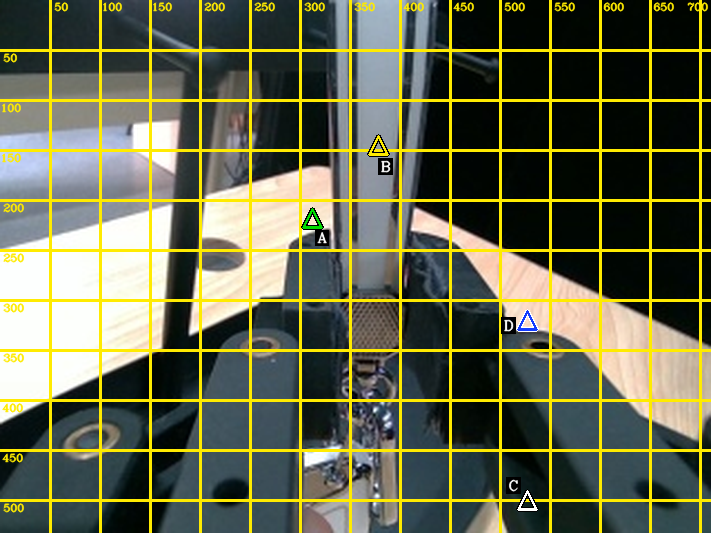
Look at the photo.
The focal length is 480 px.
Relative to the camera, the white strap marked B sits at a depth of 0.088 metres.
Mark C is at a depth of 0.069 metres.
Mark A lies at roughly 0.465 metres from the camera.
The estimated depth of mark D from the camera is 0.397 metres.
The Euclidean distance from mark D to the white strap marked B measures 0.343 metres.
